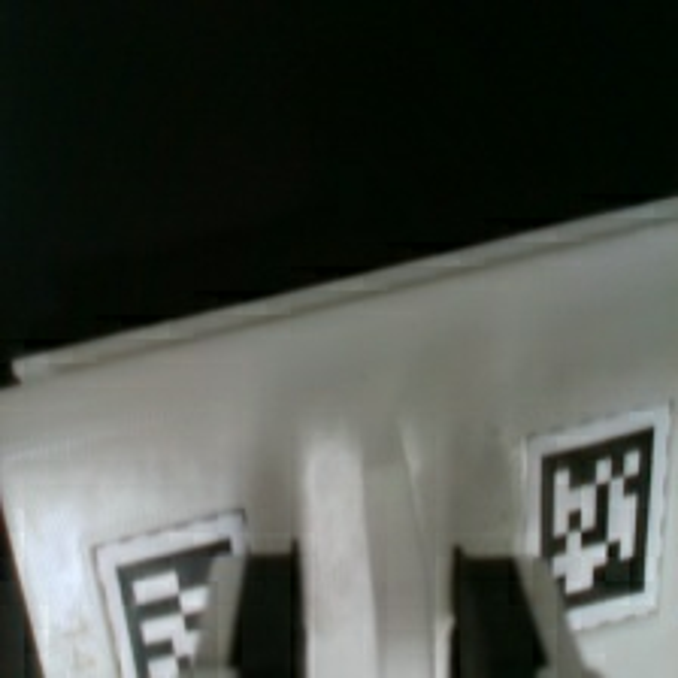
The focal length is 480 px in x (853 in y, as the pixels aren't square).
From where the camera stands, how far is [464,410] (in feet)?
0.246

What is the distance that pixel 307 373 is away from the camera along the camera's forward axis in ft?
0.238

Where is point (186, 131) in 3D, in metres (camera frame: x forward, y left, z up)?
(0.080, 0.026, 0.019)

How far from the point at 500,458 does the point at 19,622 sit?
9.6 cm

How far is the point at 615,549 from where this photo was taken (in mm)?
89

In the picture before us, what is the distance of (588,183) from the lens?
0.086 meters

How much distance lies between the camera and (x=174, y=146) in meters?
0.080

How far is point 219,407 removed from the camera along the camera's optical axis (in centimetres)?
7.7

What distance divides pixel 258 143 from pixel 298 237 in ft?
0.037

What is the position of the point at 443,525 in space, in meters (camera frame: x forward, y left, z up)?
(0.078, -0.016, -0.018)

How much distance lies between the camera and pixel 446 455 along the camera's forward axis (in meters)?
0.076

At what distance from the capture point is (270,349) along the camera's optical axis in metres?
0.072

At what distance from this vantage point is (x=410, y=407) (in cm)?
7.4

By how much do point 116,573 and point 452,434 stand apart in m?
0.055

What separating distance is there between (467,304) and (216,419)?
4.1 cm

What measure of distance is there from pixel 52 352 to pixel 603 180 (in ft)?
0.328

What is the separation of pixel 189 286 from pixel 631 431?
3.12 inches

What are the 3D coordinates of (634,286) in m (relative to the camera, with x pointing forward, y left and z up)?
(0.080, -0.048, 0.004)
